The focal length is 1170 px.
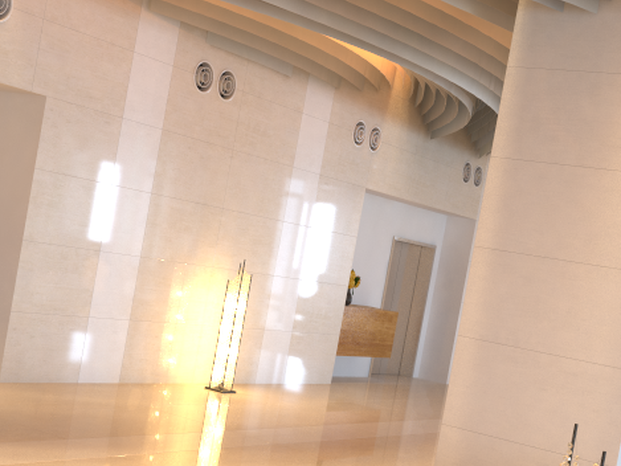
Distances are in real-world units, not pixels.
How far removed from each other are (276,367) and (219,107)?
11.2ft

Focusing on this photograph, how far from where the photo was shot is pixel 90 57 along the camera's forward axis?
10.9 m

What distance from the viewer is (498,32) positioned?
10833 millimetres

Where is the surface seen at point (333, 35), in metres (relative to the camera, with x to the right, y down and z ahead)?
(0.19, -1.71, 10.28)

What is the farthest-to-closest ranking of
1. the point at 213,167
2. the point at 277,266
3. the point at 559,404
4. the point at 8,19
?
the point at 277,266 → the point at 213,167 → the point at 8,19 → the point at 559,404

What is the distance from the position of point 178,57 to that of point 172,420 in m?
3.85

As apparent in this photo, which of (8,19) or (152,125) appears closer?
(8,19)

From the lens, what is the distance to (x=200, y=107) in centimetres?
1232

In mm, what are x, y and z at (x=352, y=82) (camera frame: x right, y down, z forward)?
(511, -1813, 14361)

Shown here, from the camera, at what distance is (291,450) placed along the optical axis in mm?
9613

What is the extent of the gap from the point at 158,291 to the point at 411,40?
12.4 feet

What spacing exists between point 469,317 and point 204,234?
5.14 m

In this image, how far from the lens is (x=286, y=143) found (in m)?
13.7

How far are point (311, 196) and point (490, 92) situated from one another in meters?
2.81

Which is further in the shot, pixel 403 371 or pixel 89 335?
pixel 403 371

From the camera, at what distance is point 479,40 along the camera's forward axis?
10.9 m

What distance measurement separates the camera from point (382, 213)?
1683 centimetres

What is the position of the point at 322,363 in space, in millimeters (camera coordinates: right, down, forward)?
(153, 1683, 15062)

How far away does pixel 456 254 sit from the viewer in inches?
725

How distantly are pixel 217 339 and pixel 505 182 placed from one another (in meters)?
5.34

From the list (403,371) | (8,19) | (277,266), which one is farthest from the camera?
(403,371)

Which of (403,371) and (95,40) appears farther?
(403,371)

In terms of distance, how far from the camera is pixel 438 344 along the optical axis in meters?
18.4
